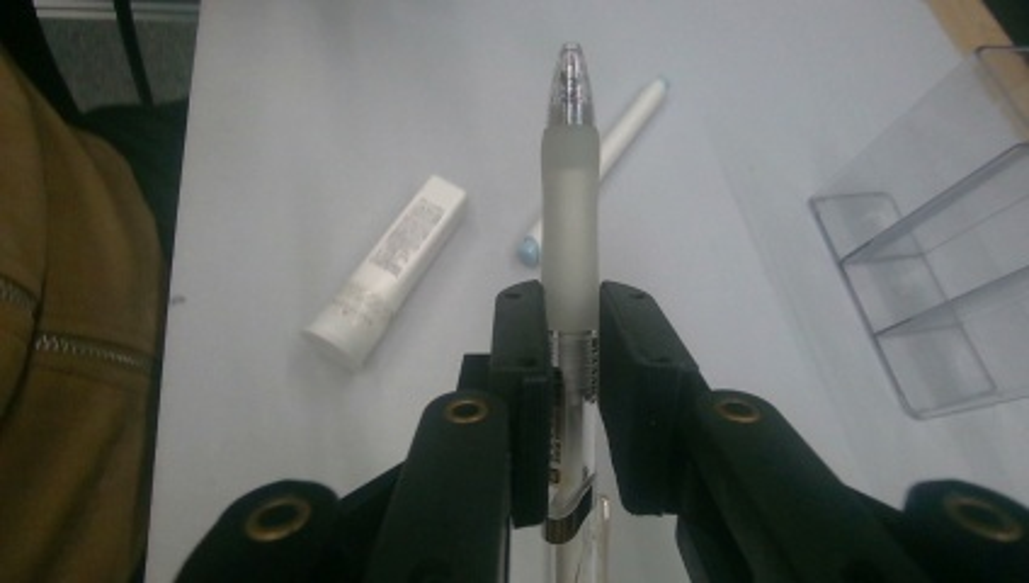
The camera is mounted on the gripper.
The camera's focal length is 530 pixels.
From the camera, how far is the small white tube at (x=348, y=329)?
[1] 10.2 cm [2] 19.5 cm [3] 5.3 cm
2

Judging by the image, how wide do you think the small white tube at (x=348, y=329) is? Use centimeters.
2.1 cm

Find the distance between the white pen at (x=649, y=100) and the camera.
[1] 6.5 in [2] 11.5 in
2

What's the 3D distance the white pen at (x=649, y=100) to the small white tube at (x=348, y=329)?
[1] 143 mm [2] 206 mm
2

